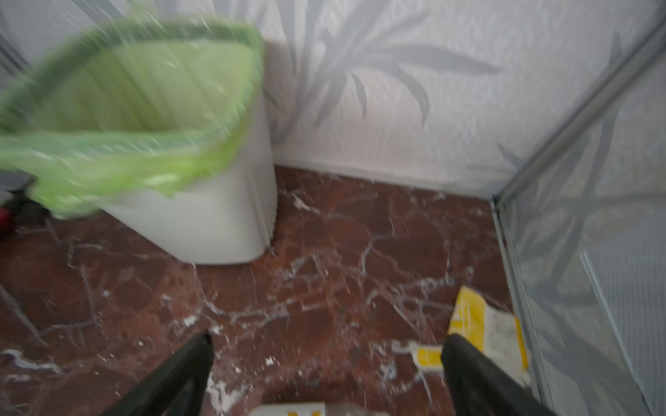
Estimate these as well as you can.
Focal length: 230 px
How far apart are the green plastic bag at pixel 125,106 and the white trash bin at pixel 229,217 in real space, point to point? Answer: 24.1 centimetres
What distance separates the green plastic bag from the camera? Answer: 35.9 centimetres
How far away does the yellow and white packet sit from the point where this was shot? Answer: 37.9 centimetres
